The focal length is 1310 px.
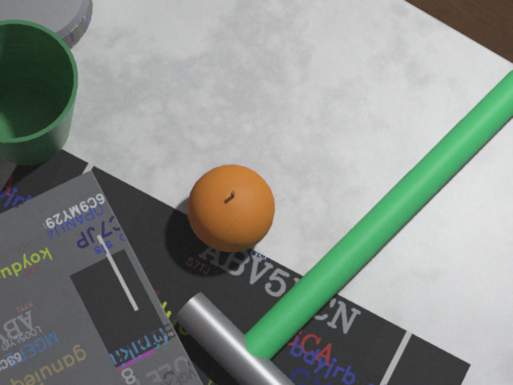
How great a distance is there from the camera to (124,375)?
0.893 meters

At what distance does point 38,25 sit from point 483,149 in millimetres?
339

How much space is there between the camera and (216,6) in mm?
1003

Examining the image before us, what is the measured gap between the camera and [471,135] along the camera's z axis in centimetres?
95.5

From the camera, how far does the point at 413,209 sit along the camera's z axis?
3.091ft

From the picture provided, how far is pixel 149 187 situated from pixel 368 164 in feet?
0.533

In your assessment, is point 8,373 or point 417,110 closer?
point 8,373

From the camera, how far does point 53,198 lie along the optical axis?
0.926 m

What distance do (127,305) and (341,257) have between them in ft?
0.504

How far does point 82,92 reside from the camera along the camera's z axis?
97.8 cm

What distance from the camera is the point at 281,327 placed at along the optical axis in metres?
0.908

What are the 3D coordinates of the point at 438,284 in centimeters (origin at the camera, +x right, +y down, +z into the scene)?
(13.2, 6.6, 94.8)

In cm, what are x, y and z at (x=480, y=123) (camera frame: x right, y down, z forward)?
(16.4, -5.1, 95.8)

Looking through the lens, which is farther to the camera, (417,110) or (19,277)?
(417,110)

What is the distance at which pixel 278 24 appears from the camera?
39.40 inches

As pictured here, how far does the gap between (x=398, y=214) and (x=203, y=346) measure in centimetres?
16.7

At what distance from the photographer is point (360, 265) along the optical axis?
930mm

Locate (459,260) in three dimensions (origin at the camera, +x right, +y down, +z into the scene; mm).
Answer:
(148, 49, 954)

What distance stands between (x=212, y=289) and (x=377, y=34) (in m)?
0.235

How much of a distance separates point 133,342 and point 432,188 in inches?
9.47
